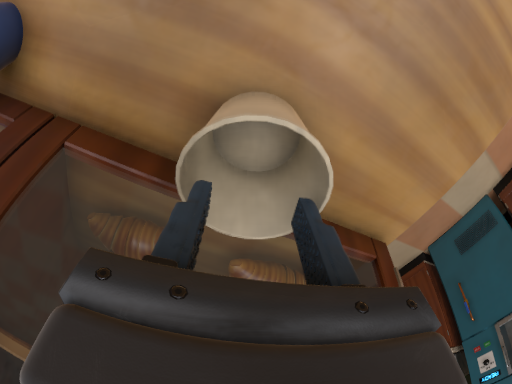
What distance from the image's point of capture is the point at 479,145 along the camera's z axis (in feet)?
0.67

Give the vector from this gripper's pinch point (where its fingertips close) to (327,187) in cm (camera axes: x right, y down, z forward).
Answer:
(4.9, -1.0, 0.5)

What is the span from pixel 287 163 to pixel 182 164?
112 mm

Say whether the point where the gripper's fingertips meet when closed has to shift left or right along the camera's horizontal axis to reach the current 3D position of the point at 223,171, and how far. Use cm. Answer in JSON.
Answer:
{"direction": "left", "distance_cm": 2.8}

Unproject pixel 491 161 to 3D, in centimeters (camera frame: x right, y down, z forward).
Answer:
(156.5, -20.3, 109.7)

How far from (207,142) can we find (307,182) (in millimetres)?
89

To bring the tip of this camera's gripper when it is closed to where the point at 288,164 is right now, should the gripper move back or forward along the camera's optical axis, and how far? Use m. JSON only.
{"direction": "forward", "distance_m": 0.075}

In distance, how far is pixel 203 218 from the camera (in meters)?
0.12

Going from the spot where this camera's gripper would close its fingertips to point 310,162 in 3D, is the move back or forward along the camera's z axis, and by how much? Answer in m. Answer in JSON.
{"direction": "forward", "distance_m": 0.038}

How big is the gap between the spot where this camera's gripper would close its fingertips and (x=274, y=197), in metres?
0.06

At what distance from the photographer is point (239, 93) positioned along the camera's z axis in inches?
7.50

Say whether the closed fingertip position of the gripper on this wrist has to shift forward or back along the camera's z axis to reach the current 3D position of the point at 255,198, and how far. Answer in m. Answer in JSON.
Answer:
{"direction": "forward", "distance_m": 0.065}

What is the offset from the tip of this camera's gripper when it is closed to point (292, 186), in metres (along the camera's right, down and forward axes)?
(0.033, -0.012, 0.056)

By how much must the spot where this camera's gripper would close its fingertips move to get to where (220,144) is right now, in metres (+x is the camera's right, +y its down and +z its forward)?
(-0.031, -0.051, 0.069)

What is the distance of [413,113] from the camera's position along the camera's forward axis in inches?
7.53

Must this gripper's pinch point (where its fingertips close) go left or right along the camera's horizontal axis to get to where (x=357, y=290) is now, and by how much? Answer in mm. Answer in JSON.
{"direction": "right", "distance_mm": 33}

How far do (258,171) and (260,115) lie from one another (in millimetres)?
117

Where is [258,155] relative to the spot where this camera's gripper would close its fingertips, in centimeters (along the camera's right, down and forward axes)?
(0.4, -4.1, 7.6)

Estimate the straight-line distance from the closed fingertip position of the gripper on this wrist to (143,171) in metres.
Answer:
0.11

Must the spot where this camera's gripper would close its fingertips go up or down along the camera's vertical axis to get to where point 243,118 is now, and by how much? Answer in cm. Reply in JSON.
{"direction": "up", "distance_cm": 4.6}
